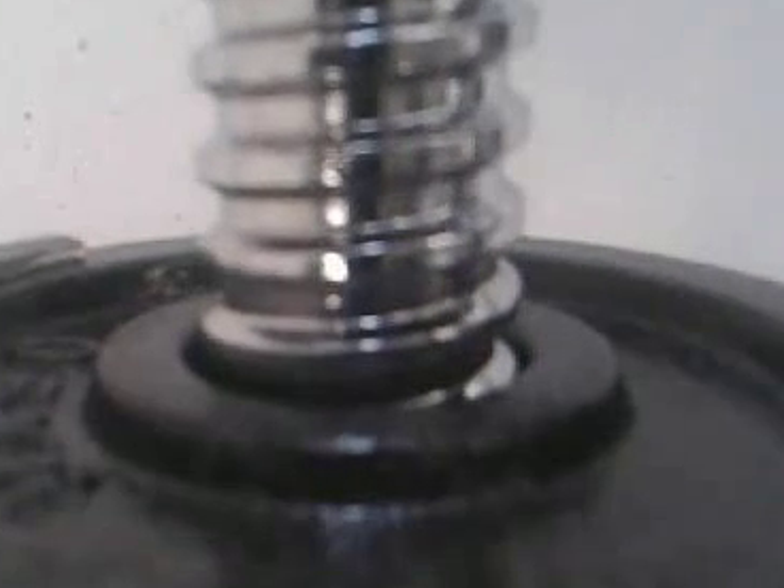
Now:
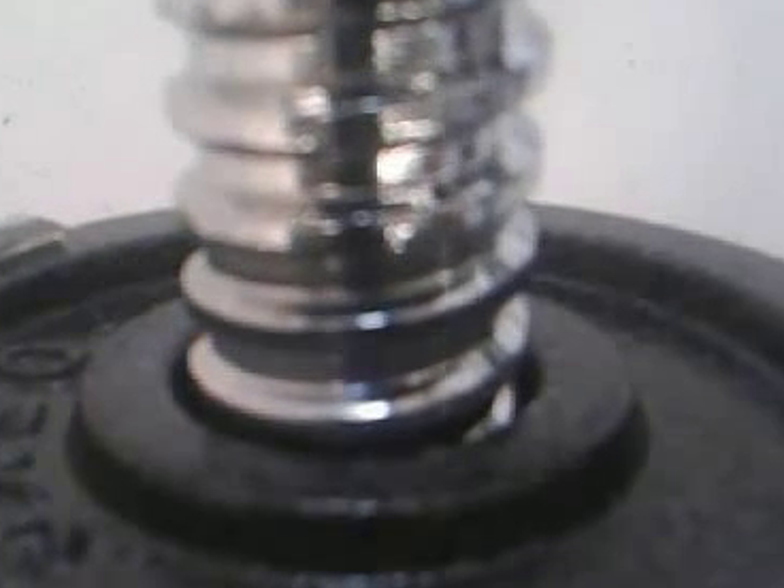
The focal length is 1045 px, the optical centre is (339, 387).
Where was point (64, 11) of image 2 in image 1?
out of view
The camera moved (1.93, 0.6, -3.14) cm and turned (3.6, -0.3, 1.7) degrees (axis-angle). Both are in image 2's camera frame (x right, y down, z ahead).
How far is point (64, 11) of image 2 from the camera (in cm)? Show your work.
Match in image 1: out of view, so can't triangulate
Depth by eye ≈ 19.0 cm
